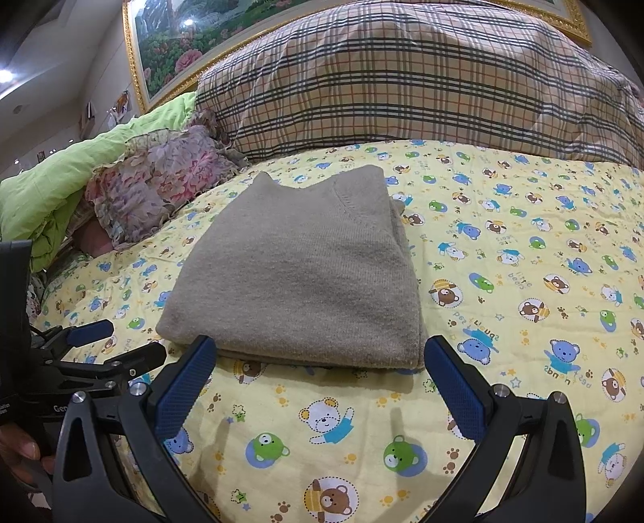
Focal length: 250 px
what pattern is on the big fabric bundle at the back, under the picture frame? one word plaid
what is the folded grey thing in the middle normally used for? it looks like a knit garment, worn to keep warm.
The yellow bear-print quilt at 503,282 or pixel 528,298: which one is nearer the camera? Pixel 528,298.
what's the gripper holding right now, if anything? nothing, it's empty
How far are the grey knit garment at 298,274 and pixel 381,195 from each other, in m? 0.128 meters.
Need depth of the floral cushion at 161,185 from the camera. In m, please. 0.502 meters.
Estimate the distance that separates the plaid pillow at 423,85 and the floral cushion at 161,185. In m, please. 0.637 meters.
